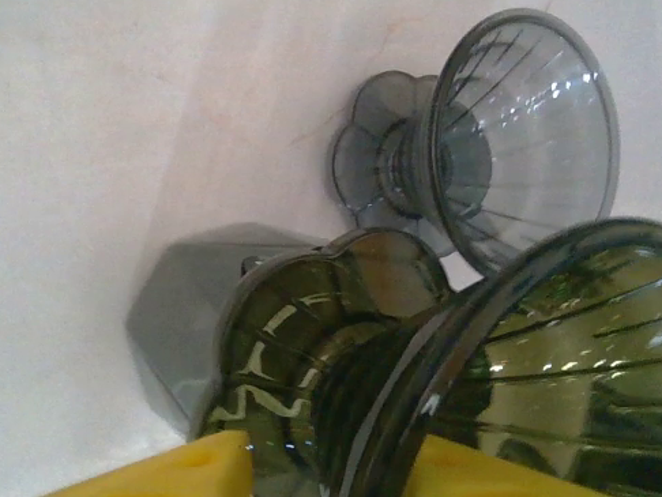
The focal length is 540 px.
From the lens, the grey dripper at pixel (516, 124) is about 24.9 centimeters away.
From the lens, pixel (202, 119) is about 22.3 centimeters away.
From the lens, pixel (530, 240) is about 23.7 centimeters away.
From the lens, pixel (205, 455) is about 8.0 centimeters away.
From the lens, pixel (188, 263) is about 22.3 centimeters away.
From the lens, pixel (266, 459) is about 13.2 centimeters away.
